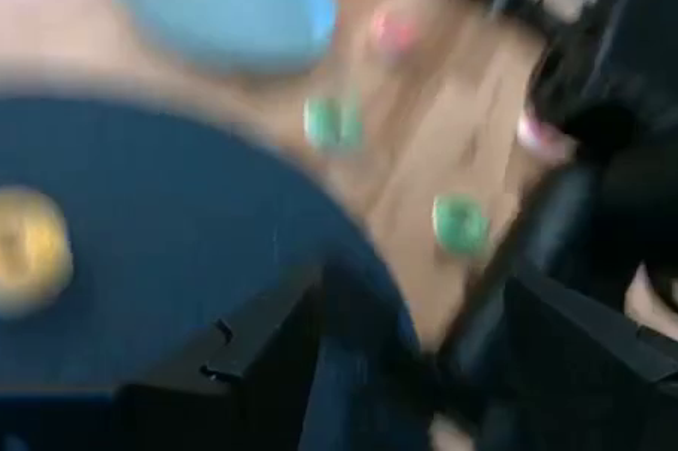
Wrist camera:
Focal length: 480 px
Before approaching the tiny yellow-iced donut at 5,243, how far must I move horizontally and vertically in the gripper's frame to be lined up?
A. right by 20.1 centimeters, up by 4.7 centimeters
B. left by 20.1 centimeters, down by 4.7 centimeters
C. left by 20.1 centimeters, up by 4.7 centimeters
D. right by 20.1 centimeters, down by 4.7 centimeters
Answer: B.
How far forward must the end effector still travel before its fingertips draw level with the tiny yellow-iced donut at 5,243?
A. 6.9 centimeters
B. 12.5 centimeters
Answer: B.
